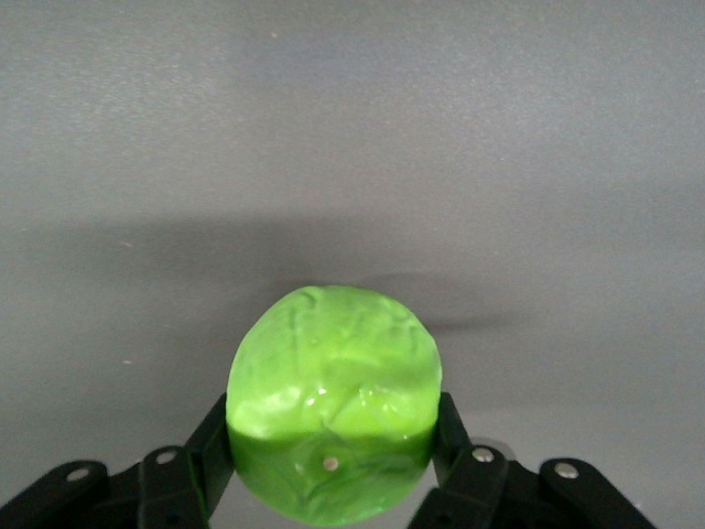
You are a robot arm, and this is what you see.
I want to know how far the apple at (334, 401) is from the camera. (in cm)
10.9

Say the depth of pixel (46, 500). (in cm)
9.5

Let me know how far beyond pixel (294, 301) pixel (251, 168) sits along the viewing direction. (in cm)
4.9

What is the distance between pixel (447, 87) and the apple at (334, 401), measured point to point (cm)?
13.4

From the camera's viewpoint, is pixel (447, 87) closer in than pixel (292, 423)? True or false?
false

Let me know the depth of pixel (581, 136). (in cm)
18.0

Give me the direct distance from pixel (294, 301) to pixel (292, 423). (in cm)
3.8

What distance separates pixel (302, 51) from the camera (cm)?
17.1

